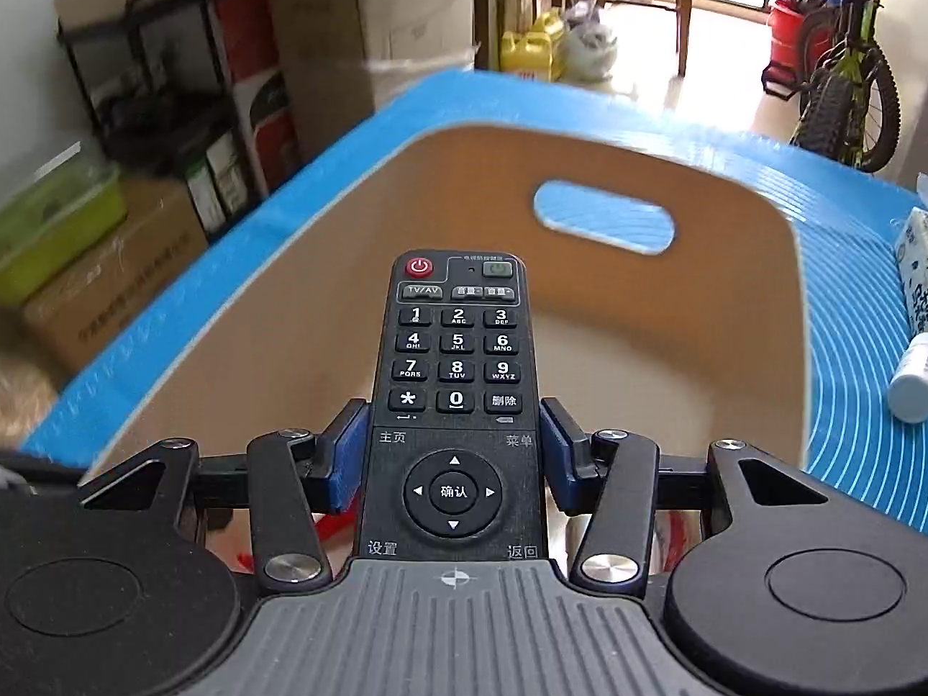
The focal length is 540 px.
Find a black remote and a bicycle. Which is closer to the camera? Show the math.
Black remote: pixel (451, 483), depth ≈ 9.8 cm
Bicycle: pixel (847, 90), depth ≈ 55.6 cm
Comparison: 9.8 < 55.6
Closer to the camera: black remote
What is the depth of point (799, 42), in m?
1.309
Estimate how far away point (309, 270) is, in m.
0.235
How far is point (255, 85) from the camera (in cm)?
105.1
